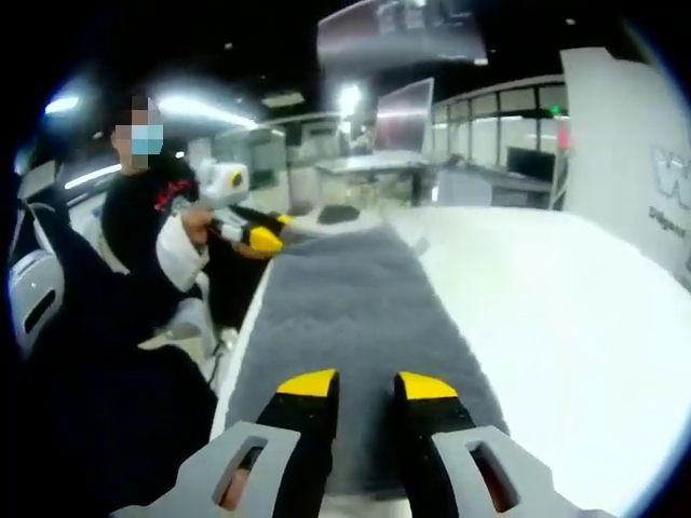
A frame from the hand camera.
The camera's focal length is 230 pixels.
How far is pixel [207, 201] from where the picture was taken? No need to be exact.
29 cm.
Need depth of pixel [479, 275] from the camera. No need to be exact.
30 cm.
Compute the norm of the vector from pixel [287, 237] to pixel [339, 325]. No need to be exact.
18 cm.
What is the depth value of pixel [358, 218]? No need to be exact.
55 cm.
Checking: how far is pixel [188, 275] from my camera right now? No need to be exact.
33 cm.
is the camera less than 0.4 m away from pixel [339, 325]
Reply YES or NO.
YES.
